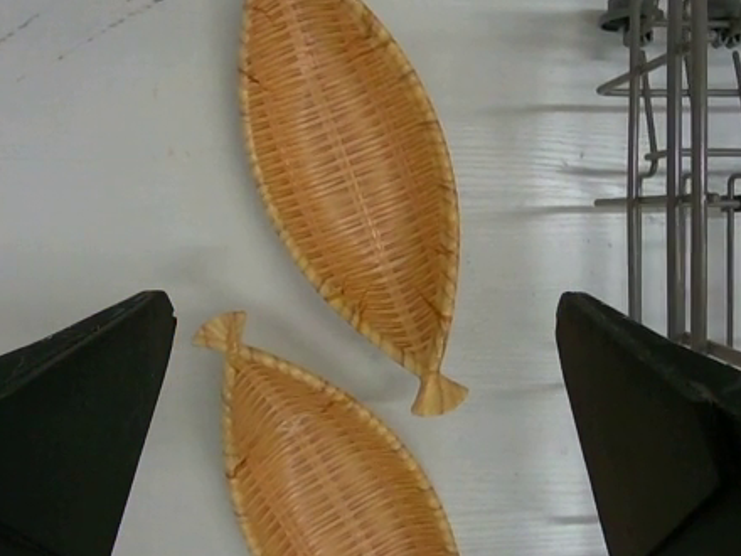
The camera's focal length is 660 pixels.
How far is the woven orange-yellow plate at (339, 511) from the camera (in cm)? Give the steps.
Real span ≈ 9.9 cm
Edges: (237, 514), (403, 448)
Span in pixels = sqrt((403 - 237)^2 + (514 - 448)^2) = 179 px
Distance from the camera = focal length * real span / span in pixels = 660 * 9.9 / 179 = 36.5 cm
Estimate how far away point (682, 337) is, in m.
0.265
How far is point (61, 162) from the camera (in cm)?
38.6
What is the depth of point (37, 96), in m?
0.385
